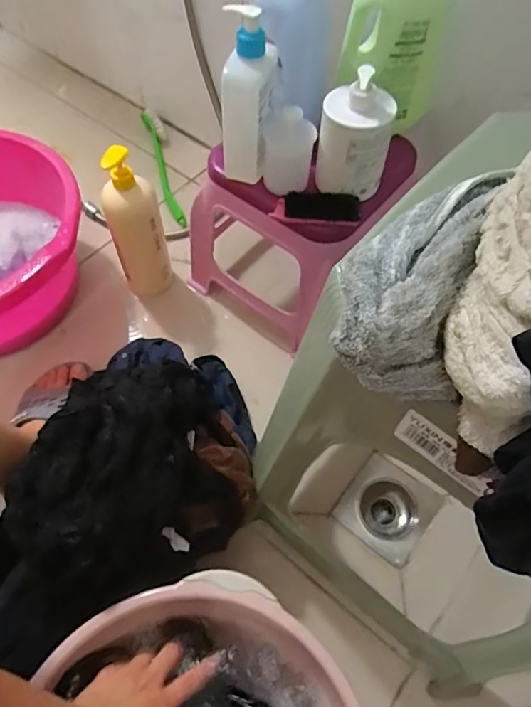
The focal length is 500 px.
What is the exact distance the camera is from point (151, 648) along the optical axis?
1.785 feet

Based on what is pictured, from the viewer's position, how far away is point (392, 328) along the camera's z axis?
0.740 feet

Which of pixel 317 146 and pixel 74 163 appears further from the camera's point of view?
pixel 74 163

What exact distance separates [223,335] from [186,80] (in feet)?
1.99

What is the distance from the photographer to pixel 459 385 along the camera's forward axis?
232 millimetres

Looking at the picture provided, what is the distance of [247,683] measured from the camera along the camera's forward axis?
53.1 cm

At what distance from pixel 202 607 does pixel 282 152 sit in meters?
0.55

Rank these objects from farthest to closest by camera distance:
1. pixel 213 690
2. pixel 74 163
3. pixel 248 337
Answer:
pixel 74 163 > pixel 248 337 > pixel 213 690

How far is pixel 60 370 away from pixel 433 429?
0.65 metres

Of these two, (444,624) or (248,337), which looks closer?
(444,624)

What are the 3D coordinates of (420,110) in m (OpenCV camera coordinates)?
(0.217, -0.341, 0.697)

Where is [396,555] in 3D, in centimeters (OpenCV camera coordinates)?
(18.3, 28.3, 69.5)

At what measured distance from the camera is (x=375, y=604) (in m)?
0.57

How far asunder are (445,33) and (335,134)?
0.21 meters

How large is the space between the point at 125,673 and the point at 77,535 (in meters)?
0.15

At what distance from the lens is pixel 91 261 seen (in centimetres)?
94.5

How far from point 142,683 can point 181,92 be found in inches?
43.72

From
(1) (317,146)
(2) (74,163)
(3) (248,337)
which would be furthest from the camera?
(2) (74,163)

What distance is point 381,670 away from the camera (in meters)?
0.63

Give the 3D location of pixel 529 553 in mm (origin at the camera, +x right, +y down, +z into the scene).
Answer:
(114, 87, 216)

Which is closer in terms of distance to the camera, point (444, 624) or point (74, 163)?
point (444, 624)

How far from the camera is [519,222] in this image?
224 mm

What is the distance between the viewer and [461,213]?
0.869ft
